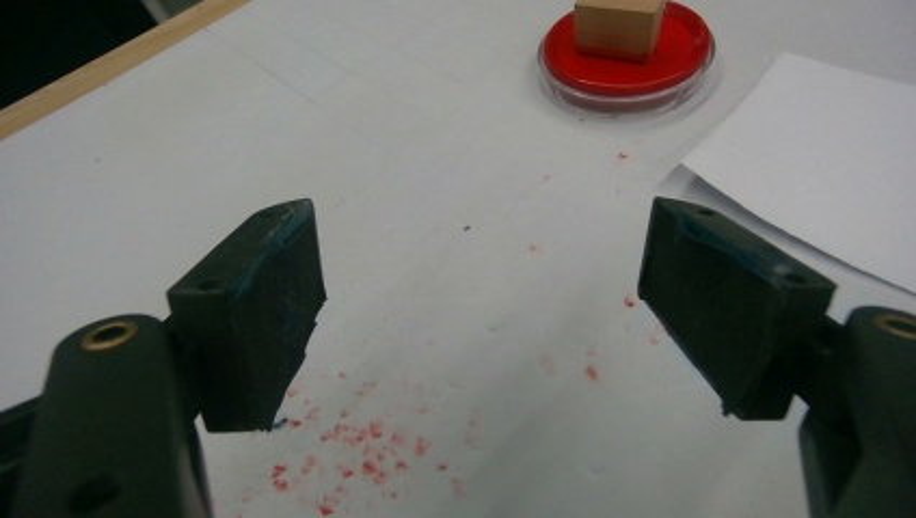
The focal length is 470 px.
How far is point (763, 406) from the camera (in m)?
0.079
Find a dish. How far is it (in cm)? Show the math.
Position in the image: (608, 74)
Edges: (541, 69), (713, 51)
Size in the image = √((713 − 541)² + (69 − 51)²) = 173 px
Real size ≈ 7.6 cm
Depth = focal length × real size ÷ size in the image = 470 × 7.6 ÷ 173 = 20.6 cm
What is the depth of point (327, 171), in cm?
22.6
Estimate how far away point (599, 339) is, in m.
0.156
